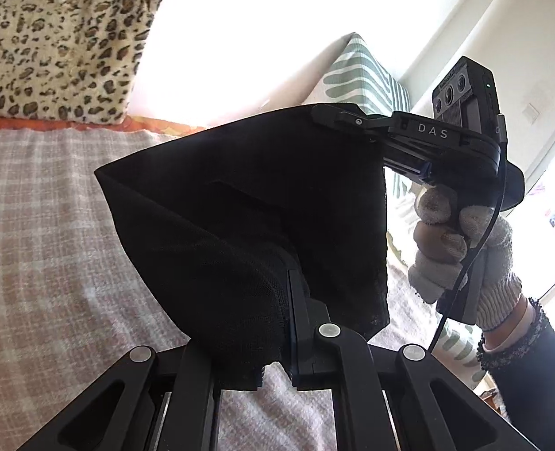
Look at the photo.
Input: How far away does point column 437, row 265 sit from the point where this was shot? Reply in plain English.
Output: It's about 17.9cm away.
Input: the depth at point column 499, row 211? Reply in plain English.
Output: Its depth is about 14.0cm.
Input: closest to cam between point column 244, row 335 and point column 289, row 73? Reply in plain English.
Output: That would be point column 244, row 335.
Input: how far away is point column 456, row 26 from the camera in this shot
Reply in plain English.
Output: Its depth is about 82.2cm.
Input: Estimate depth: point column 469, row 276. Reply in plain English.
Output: Approximately 17.2cm.
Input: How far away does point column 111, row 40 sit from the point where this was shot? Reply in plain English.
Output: 29.0cm from the camera.
